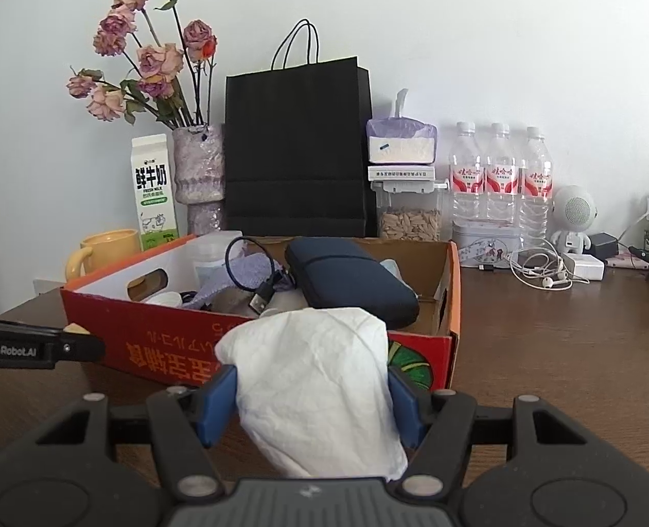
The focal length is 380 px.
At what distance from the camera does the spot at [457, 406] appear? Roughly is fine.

85 mm

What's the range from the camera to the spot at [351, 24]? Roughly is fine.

628 mm

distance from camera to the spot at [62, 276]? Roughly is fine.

1057 mm

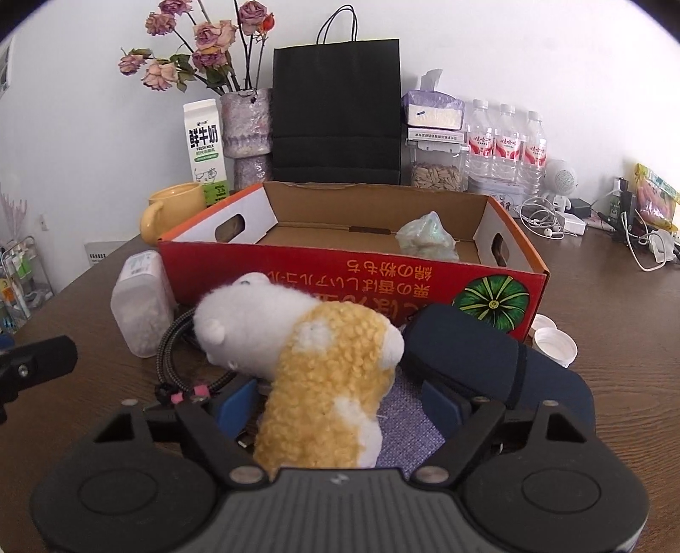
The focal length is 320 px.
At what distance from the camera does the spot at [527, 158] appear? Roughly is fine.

527 mm

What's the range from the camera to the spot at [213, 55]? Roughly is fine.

404 mm

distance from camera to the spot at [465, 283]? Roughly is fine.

210 mm

